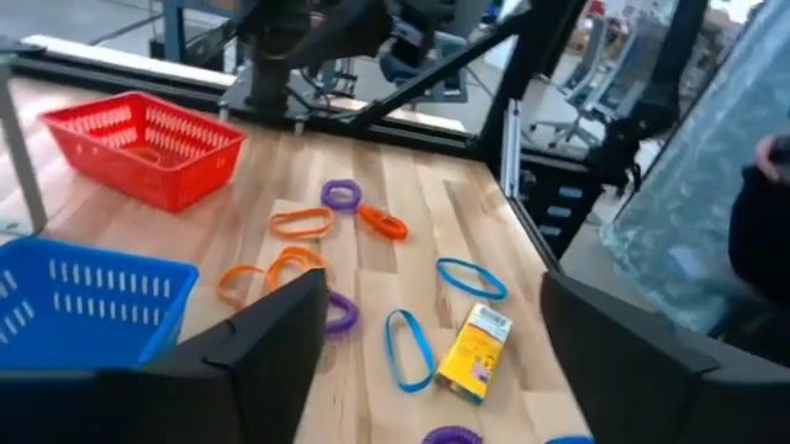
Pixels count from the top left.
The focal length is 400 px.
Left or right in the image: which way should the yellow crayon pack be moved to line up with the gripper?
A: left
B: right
A

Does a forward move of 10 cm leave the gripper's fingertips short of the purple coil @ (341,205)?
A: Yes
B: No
A

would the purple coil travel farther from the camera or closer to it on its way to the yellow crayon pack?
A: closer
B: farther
A

